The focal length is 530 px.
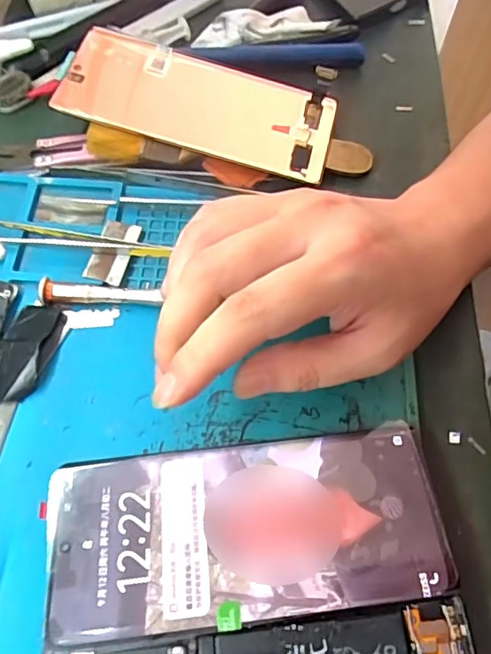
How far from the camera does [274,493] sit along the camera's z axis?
0.738 ft

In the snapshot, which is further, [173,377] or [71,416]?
[71,416]

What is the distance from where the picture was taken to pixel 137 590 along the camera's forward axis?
208 mm

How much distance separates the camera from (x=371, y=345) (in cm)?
21.2

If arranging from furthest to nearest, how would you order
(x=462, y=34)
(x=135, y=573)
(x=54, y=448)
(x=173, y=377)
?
1. (x=462, y=34)
2. (x=54, y=448)
3. (x=135, y=573)
4. (x=173, y=377)

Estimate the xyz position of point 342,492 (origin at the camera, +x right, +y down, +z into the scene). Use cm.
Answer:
(4.2, 7.2, 22.6)

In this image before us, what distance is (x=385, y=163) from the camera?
0.326 metres

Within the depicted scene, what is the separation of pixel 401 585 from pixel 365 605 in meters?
0.017

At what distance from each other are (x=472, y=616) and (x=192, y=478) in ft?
0.432

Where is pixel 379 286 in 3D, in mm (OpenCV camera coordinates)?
(49, -14, 192)

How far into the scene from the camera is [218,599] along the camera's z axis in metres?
0.205

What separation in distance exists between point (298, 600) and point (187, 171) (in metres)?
0.233

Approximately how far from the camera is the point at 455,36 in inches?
41.57

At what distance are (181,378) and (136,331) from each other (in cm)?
9.1

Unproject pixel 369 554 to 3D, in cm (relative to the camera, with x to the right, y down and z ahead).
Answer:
(5.1, 9.3, 21.2)

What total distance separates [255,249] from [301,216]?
0.022 m

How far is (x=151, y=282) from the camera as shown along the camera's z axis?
28.7 centimetres

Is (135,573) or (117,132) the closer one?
(135,573)

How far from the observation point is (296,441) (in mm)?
242

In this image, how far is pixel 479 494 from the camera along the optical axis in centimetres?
23.5

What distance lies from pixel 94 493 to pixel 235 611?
0.253 feet

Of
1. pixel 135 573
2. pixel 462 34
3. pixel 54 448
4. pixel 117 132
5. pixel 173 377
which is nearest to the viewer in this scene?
pixel 173 377

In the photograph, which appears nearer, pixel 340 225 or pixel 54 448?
pixel 340 225
